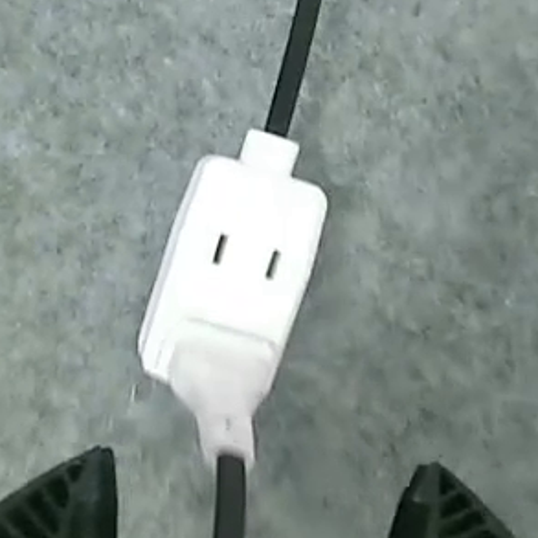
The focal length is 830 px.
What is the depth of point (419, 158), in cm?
21.5
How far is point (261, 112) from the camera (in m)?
0.207
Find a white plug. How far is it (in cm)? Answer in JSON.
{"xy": [245, 234], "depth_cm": 17.7}
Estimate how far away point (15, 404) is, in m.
0.194
